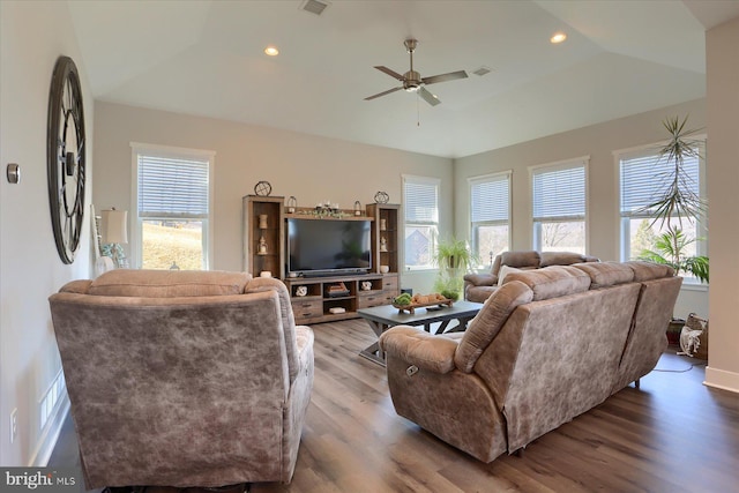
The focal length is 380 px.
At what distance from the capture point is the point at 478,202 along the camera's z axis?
7488 millimetres

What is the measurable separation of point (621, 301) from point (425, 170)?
5.52 m

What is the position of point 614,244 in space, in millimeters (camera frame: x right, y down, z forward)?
(3541, -33, 5453)

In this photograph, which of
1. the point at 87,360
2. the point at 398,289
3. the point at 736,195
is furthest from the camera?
the point at 398,289

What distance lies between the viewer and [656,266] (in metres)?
2.83

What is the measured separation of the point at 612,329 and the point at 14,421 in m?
3.21

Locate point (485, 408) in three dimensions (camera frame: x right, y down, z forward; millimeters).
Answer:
(596, 830, 1941)

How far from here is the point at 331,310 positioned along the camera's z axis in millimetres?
5879

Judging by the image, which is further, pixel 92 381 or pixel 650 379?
pixel 650 379

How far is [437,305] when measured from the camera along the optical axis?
420cm

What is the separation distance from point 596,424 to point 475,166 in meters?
5.77

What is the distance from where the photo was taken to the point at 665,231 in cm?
502

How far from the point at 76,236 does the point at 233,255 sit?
2.41 meters

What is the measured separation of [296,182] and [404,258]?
255cm

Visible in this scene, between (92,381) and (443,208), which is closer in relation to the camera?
(92,381)

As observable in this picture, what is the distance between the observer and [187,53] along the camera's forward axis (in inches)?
174

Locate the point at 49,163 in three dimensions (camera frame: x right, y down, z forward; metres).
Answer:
(-1.90, -0.49, 2.24)

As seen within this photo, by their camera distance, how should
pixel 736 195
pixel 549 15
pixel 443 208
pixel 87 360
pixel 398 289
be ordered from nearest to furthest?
pixel 87 360
pixel 736 195
pixel 549 15
pixel 398 289
pixel 443 208

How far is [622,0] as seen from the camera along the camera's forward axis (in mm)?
3232

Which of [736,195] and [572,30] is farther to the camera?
[572,30]

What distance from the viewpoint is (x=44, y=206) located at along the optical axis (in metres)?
2.22

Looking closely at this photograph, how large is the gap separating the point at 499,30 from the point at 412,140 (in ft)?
9.69

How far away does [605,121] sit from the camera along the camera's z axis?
554 centimetres
